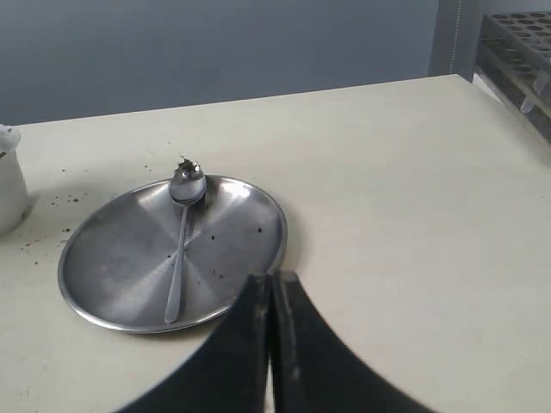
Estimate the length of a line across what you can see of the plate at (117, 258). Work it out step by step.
Real span ≈ 20.4 cm
Edge pixels: (58, 283), (286, 226)
Span in the image = √((286 - 58)² + (283 - 226)²) = 235 px
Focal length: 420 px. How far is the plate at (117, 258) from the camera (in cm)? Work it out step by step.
Depth = focal length · real span / span in the image = 420 · 20.4 / 235 = 36.5 cm
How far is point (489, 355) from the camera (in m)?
0.298
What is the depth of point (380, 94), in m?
0.669
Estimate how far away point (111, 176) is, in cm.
53.5
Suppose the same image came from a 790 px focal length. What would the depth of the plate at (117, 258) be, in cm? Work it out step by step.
Depth = focal length · real span / span in the image = 790 · 20.4 / 235 = 68.6 cm
